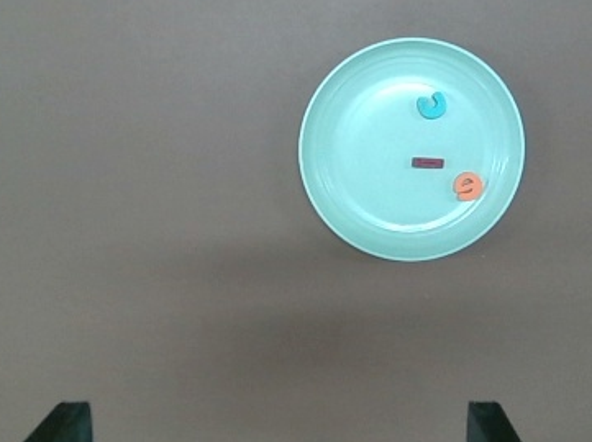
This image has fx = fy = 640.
I need to line up with the green plate located at (x=399, y=210). How far sideways, in inches?
Best guess: 3.2 inches right.
How far does the hand have to reach forward to get level with the green plate located at (x=399, y=210), in inches?
Roughly 16.5 inches ahead of the tips.
